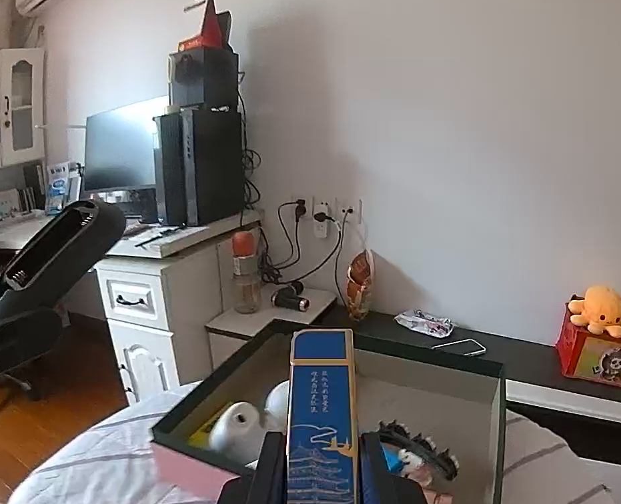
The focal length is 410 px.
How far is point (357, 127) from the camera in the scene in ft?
4.26

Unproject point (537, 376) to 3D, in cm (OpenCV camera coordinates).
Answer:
(64.1, 32.1, 99.3)

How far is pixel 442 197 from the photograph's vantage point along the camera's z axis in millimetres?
1236

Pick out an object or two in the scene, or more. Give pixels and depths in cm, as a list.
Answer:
- pagoda drawing [322, 453]: 9.5 cm
- orange plush octopus [602, 305]: 92.7 cm
- black toothed hair clip [417, 443]: 29.7 cm

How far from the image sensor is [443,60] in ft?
3.74

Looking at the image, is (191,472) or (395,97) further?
(395,97)

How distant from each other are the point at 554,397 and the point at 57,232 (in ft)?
3.67

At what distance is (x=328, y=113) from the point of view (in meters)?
1.32

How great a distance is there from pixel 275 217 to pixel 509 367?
924 mm

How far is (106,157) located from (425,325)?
141.2 centimetres

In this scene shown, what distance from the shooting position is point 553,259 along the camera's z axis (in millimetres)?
1127

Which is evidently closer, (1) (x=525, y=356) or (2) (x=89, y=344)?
(1) (x=525, y=356)

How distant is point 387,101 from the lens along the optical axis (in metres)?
1.24

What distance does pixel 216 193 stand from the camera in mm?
1294

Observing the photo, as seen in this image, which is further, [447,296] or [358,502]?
[447,296]

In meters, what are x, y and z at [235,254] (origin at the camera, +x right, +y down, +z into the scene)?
(-0.228, 0.004, 1.242)

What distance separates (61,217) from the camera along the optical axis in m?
0.17

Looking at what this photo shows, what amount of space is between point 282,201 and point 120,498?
4.109 feet
